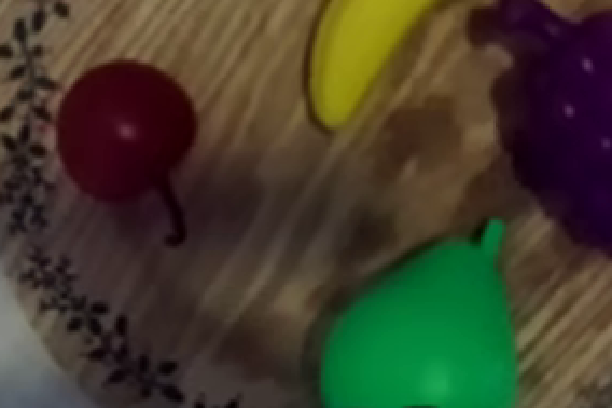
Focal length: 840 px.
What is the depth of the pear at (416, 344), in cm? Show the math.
True size ~ 6.8 cm
Opposite edges: (322, 353), (513, 336)
Size in the image = sqrt((513 - 322)**2 + (353 - 336)**2) = 192 px
Depth = focal length * true size / size in the image = 840 * 6.8 / 192 = 29.8 cm
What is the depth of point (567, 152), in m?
0.29
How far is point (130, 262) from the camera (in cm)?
32.7
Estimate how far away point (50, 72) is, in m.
0.31
